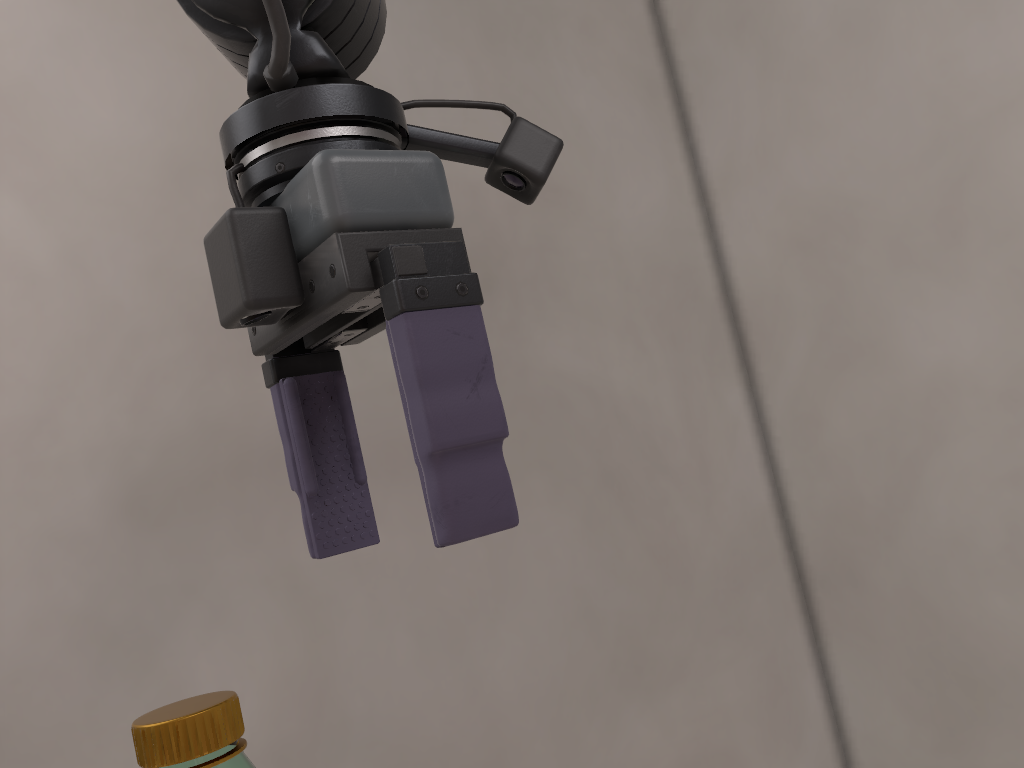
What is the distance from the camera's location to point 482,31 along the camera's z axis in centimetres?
161.4

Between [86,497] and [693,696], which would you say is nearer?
[86,497]

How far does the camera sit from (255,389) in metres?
1.248

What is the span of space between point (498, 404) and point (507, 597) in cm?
116.5

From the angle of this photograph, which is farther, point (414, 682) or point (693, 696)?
point (693, 696)

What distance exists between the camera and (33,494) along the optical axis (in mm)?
1071

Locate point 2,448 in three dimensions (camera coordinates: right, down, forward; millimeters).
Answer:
(-602, 76, 1062)

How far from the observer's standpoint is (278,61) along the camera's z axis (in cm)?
30.5

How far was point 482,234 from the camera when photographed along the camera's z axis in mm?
1523

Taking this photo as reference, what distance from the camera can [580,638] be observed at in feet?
4.825

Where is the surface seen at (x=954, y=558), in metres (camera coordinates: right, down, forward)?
(0.753, 0.297, 1.530)

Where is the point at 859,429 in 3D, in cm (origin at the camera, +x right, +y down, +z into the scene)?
(63.5, 8.3, 164.3)

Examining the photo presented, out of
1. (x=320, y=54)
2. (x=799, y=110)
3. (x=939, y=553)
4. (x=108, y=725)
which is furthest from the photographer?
(x=799, y=110)

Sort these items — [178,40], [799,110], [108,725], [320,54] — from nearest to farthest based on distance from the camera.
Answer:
[320,54] → [108,725] → [178,40] → [799,110]

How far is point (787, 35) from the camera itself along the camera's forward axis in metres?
1.652

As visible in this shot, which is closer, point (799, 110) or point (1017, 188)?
point (1017, 188)

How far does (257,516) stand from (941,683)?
3.966 ft

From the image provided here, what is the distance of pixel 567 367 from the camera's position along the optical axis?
1569mm

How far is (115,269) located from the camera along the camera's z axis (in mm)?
1175

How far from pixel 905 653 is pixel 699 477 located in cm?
48.0

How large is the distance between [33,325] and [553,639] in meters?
0.879

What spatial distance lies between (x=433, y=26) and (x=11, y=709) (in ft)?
3.943

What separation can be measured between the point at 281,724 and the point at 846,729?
113.8 centimetres
